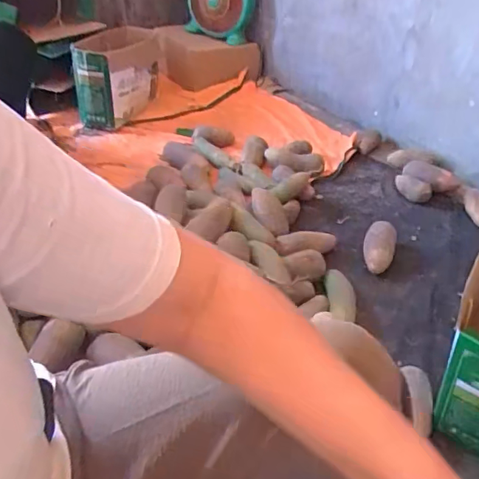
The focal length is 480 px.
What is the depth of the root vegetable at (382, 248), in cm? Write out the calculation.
Endpoints: (383, 220), (374, 275)
Actual span ≈ 14.2 cm
Span in pixels = sqrt((383 - 374)^2 + (275 - 220)^2) = 56 px
Depth = focal length * actual span / span in pixels = 480 * 14.2 / 56 = 121.7 cm
